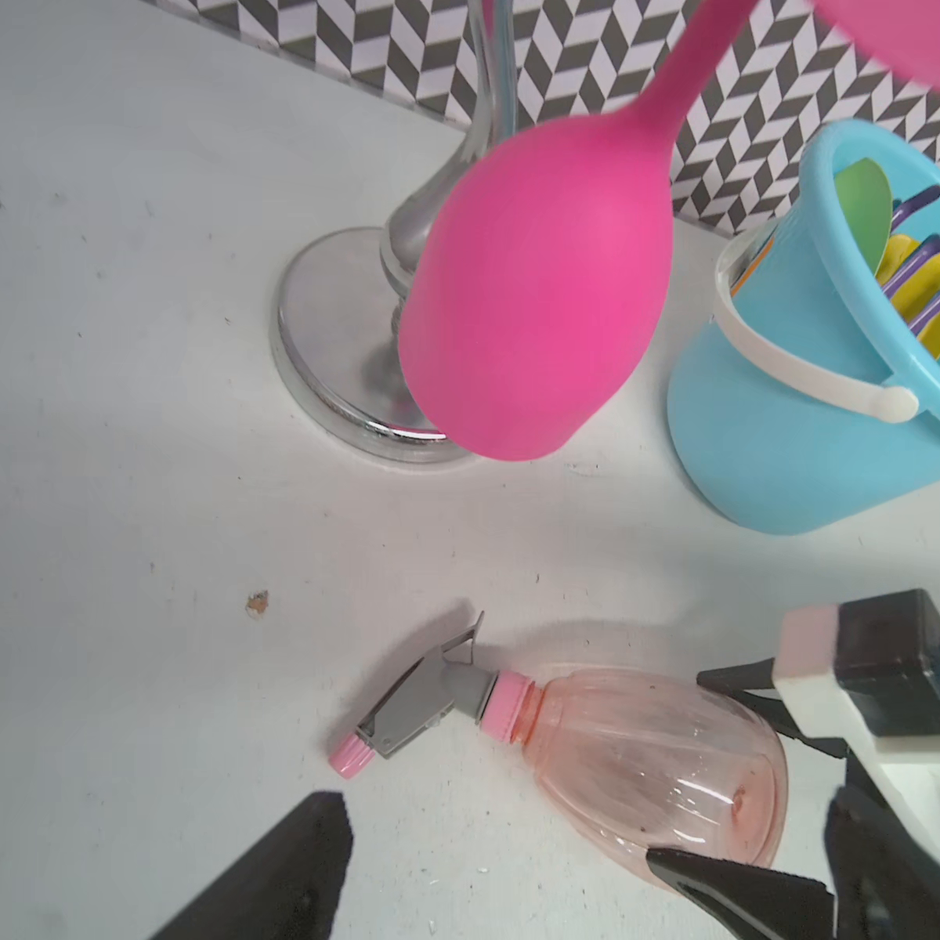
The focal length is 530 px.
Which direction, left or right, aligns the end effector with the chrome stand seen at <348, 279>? left
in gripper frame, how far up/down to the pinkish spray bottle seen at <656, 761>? down 0.124m
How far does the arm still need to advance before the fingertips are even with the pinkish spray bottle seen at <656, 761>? roughly 0.101m
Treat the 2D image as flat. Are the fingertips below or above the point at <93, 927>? above
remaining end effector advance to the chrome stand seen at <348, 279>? roughly 0.275m
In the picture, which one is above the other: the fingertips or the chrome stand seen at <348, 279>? the chrome stand seen at <348, 279>
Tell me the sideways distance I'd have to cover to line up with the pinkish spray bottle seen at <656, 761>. right 0.052m
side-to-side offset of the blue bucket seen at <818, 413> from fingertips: right 0.151m
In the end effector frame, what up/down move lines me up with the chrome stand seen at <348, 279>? up 0.052m
